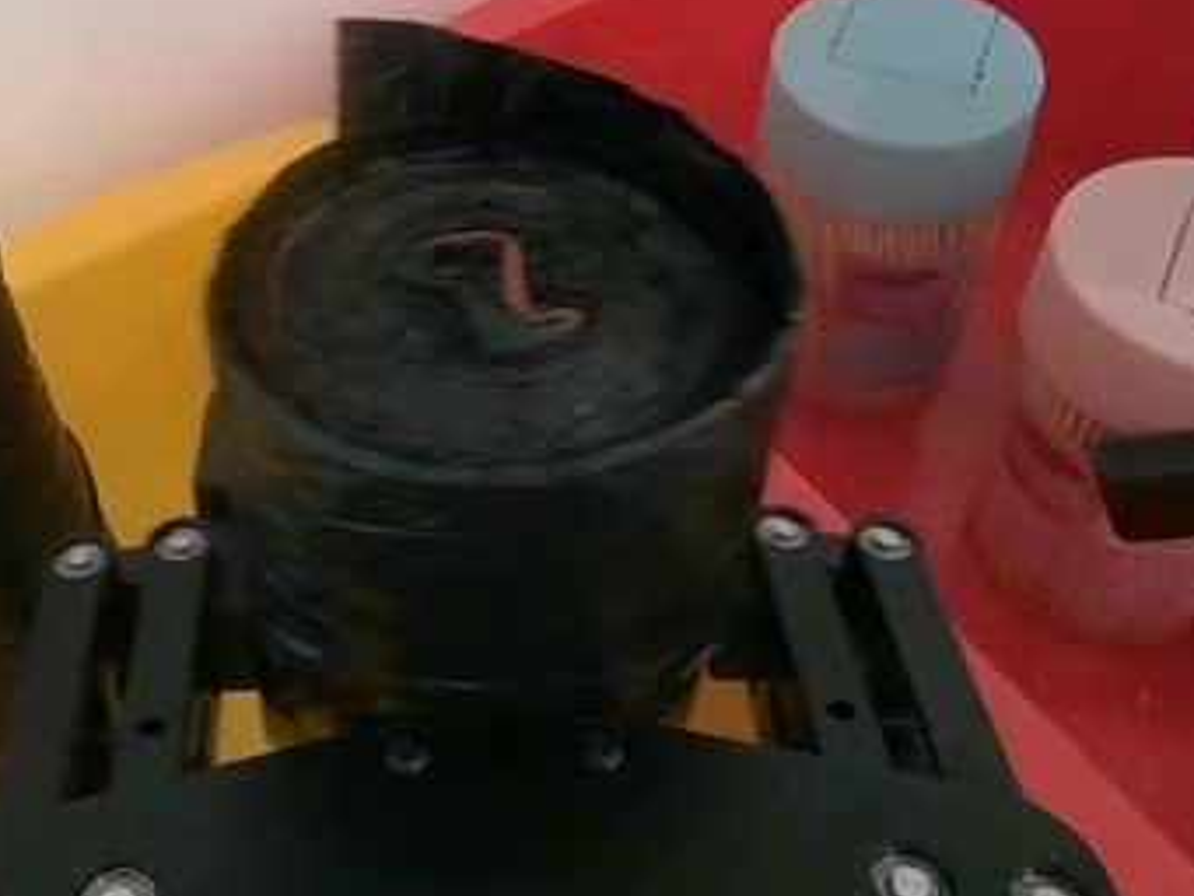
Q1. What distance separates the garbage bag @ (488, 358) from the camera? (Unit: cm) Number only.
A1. 11.6

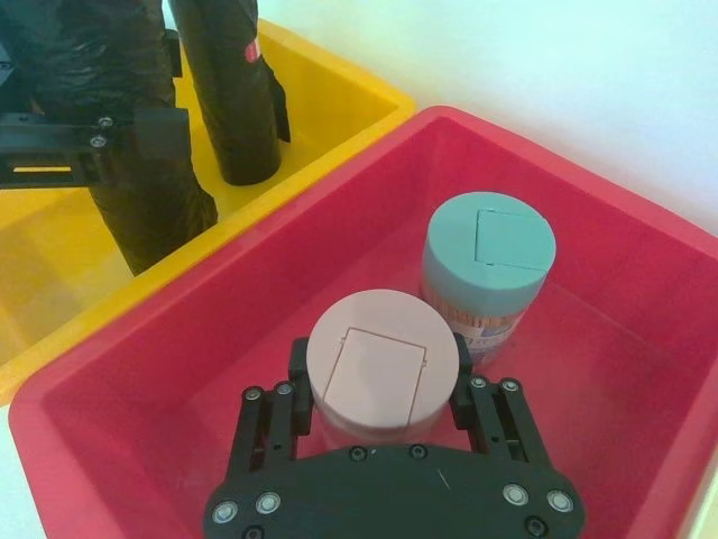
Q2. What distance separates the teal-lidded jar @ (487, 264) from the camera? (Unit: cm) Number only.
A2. 16.3

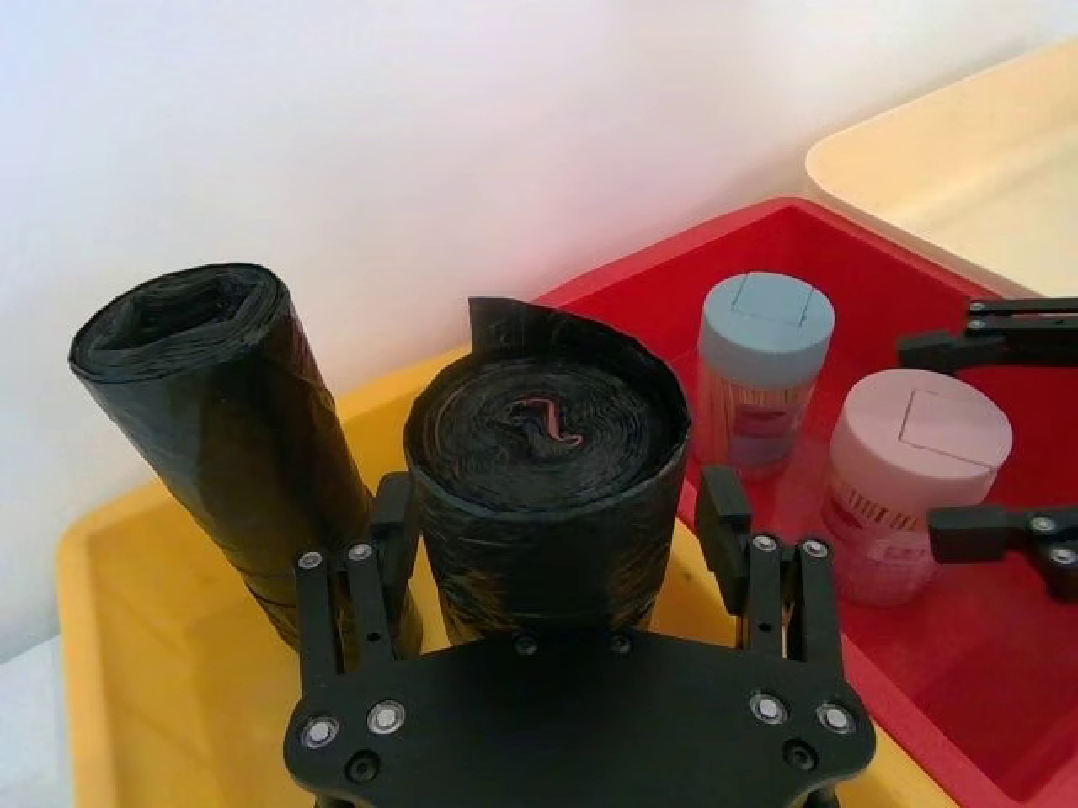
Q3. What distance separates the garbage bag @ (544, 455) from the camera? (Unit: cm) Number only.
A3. 10.8

